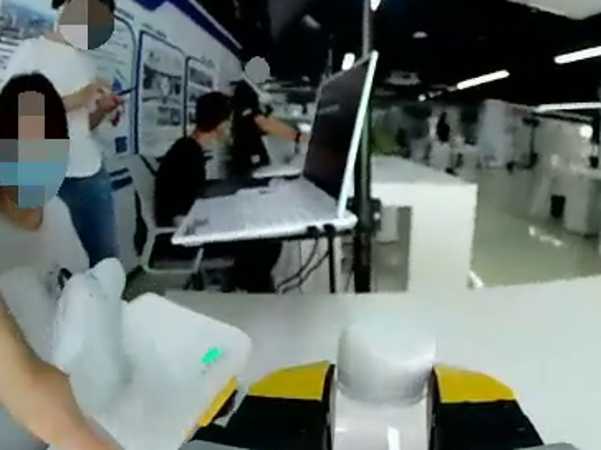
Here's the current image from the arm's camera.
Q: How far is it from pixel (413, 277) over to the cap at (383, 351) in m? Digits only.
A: 2.04
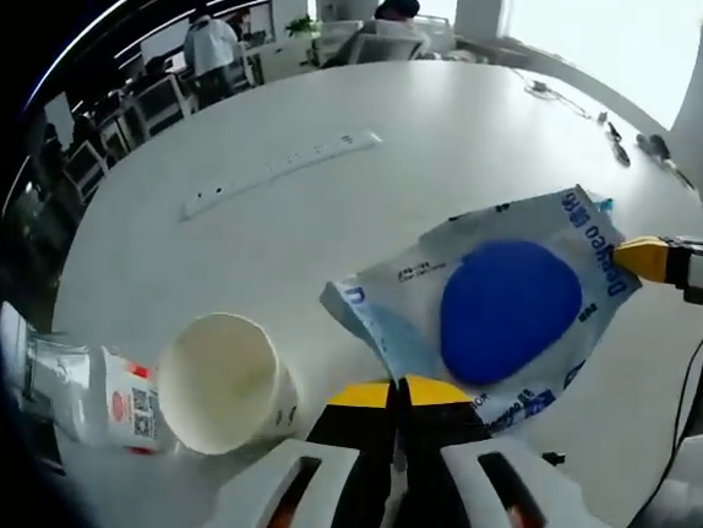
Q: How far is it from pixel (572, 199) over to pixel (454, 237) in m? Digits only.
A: 0.11
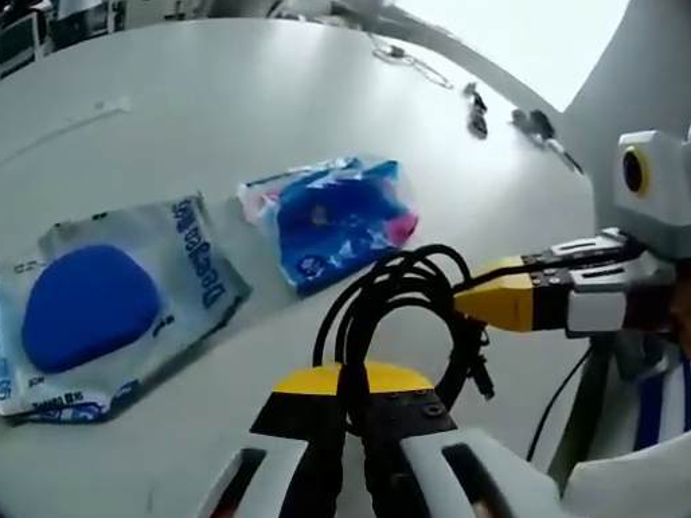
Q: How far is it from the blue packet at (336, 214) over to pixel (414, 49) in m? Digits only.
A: 1.30
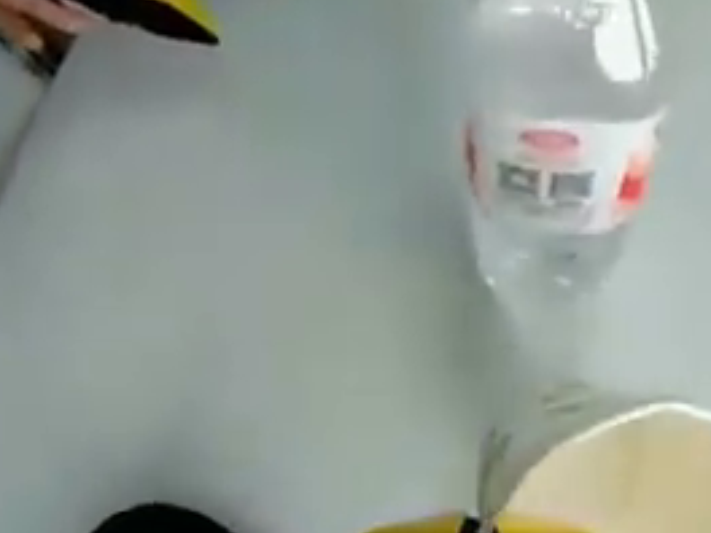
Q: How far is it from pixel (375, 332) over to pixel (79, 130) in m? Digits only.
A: 0.24
